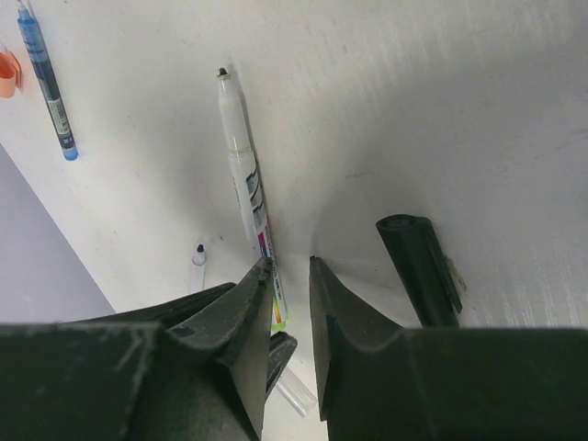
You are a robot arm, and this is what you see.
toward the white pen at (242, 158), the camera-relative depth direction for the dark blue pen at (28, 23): closer
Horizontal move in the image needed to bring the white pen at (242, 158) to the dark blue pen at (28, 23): left.
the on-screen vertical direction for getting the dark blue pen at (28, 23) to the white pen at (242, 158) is down
